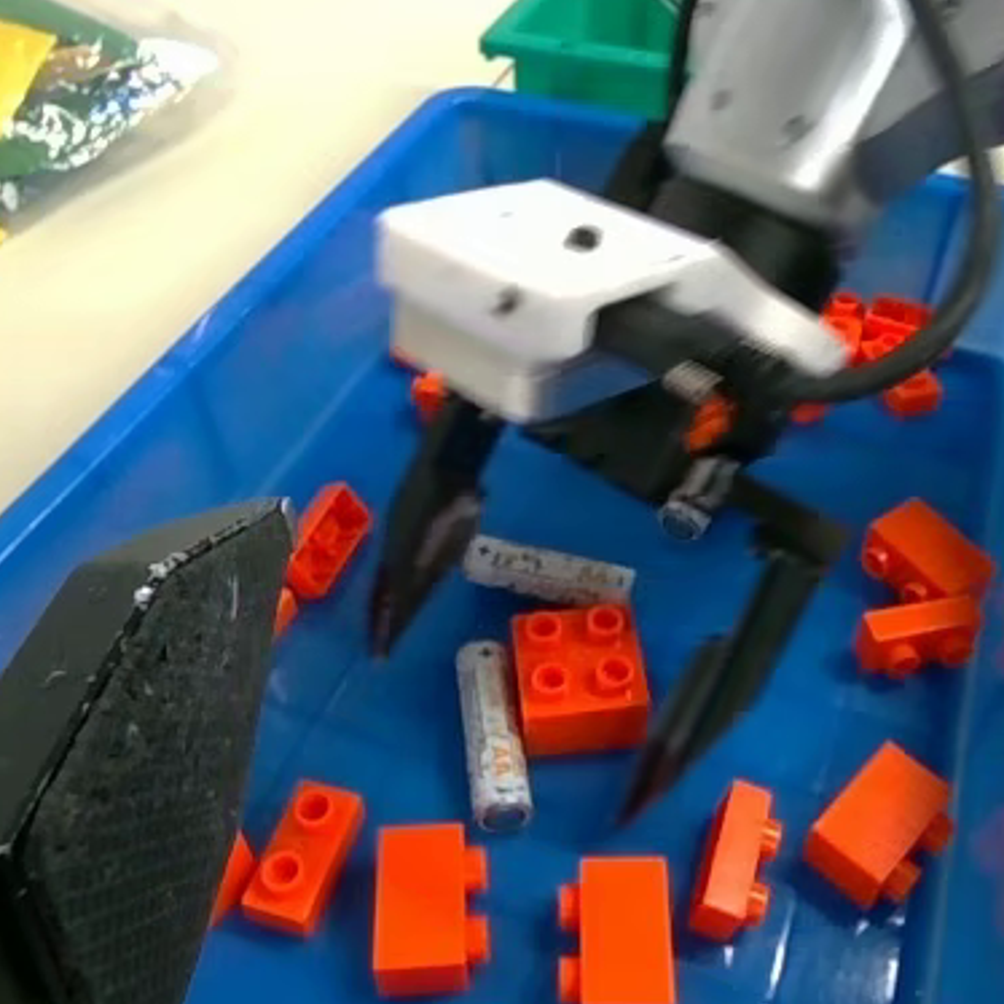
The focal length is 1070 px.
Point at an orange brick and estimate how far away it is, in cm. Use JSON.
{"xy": [581, 675], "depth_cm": 25.5}
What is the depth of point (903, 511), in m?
0.294
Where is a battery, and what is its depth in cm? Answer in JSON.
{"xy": [487, 736], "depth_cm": 24.5}
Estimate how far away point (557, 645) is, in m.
0.260
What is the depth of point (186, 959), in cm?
7.5
